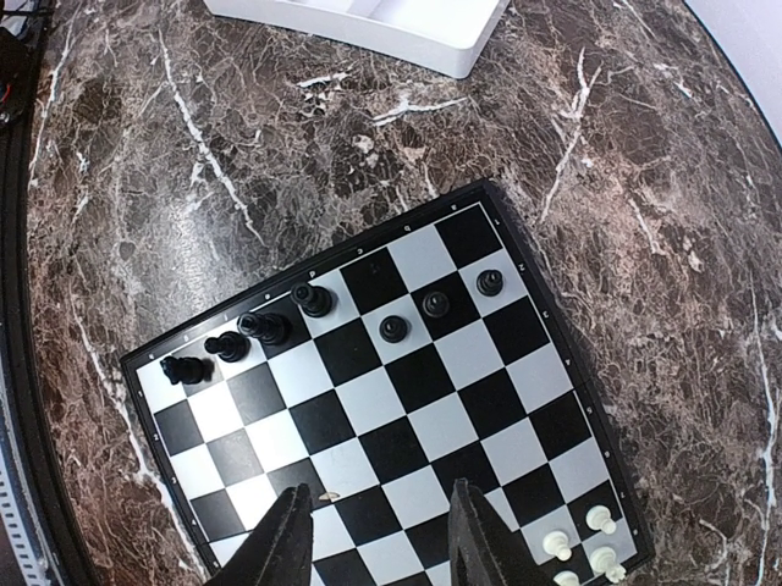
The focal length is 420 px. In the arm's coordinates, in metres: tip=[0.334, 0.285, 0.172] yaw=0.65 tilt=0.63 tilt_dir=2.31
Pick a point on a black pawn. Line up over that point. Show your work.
Black pawn: pixel (232, 347)
Where the gripper would land: (397, 428)
Error right in the image ≈ -0.098 m
Error up in the image ≈ 0.046 m
Image right, in the arm's axes = (cos(yaw), sin(yaw)) = (cos(0.65), sin(0.65)) = (0.796, 0.605)
Image up, in the arm's axes = (-sin(yaw), cos(yaw)) = (-0.605, 0.796)
Move = error right × image right + error up × image up = -0.098 × (0.796, 0.605) + 0.046 × (-0.605, 0.796) = (-0.106, -0.023) m
Goal = tip + move = (0.334, 0.285) + (-0.106, -0.023) = (0.228, 0.262) m
Distance to move = √((-0.106)² + (-0.023)²) = 0.108 m
Lined up to begin with (within 0.02 m)? 0.108 ≥ 0.02, so no
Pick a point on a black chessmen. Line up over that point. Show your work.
Black chessmen: pixel (315, 302)
Where the gripper would land: (397, 428)
Error right in the image ≈ -0.046 m
Error up in the image ≈ 0.073 m
Image right, in the arm's axes = (cos(yaw), sin(yaw)) = (cos(0.65), sin(0.65)) = (0.796, 0.605)
Image up, in the arm's axes = (-sin(yaw), cos(yaw)) = (-0.605, 0.796)
Move = error right × image right + error up × image up = -0.046 × (0.796, 0.605) + 0.073 × (-0.605, 0.796) = (-0.081, 0.030) m
Goal = tip + move = (0.334, 0.285) + (-0.081, 0.030) = (0.253, 0.315) m
Distance to move = √((-0.081)² + 0.030²) = 0.086 m
Lined up to begin with (within 0.02 m)? 0.086 ≥ 0.02, so no
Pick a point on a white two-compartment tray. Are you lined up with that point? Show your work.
White two-compartment tray: pixel (428, 37)
Where the gripper would land: (397, 428)
Error right in the image ≈ 0.025 m
Error up in the image ≈ 0.252 m
Image right, in the arm's axes = (cos(yaw), sin(yaw)) = (cos(0.65), sin(0.65)) = (0.796, 0.605)
Image up, in the arm's axes = (-sin(yaw), cos(yaw)) = (-0.605, 0.796)
Move = error right × image right + error up × image up = 0.025 × (0.796, 0.605) + 0.252 × (-0.605, 0.796) = (-0.133, 0.216) m
Goal = tip + move = (0.334, 0.285) + (-0.133, 0.216) = (0.201, 0.501) m
Distance to move = √((-0.133)² + 0.216²) = 0.254 m
Lined up (within 0.02 m)? 0.254 ≥ 0.02, so no
